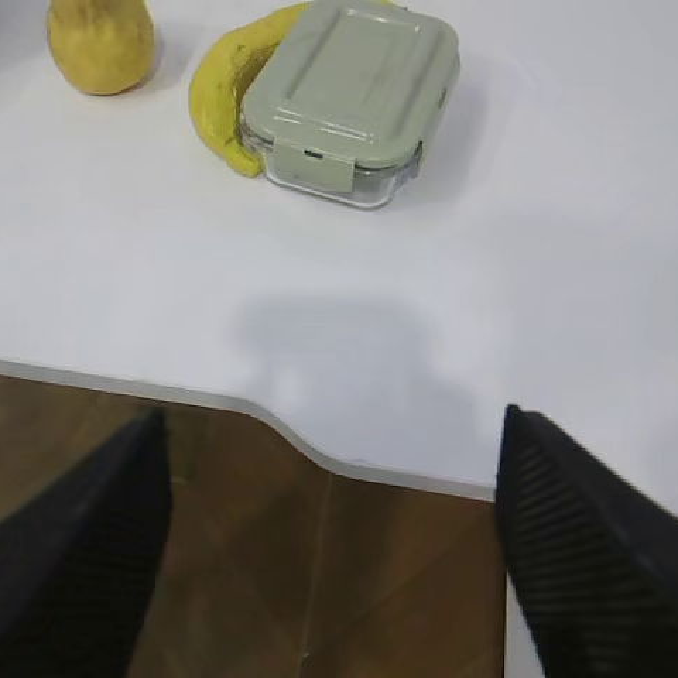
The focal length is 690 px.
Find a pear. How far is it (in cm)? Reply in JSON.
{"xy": [99, 38], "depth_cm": 42.3}
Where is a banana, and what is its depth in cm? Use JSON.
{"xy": [238, 57], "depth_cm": 43.6}
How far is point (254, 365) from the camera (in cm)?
35.2
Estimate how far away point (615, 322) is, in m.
0.377
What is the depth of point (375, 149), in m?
0.364
